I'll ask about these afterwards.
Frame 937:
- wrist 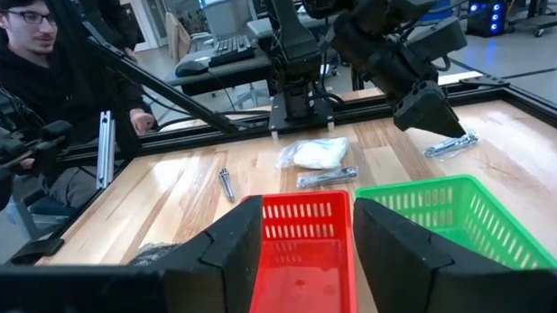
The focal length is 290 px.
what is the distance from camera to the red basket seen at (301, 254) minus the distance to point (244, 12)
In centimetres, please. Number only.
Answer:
-281.3
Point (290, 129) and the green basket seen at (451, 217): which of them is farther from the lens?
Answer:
point (290, 129)
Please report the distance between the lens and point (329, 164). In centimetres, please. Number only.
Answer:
41.8
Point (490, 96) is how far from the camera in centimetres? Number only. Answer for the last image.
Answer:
52.3
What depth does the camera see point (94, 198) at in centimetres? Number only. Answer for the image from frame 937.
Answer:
50.0
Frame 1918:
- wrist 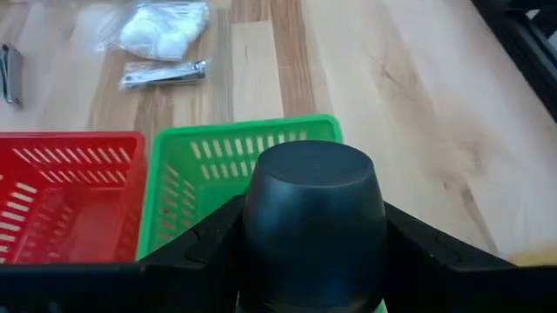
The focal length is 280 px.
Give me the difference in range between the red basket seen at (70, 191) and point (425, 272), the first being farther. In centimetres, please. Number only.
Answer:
14.8
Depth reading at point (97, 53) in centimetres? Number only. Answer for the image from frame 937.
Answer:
51.5
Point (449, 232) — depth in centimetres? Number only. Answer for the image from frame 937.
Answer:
29.2
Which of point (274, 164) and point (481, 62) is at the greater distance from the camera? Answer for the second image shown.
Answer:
point (481, 62)
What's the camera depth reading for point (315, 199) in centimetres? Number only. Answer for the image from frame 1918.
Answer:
6.6
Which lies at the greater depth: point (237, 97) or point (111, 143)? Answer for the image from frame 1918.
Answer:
point (237, 97)
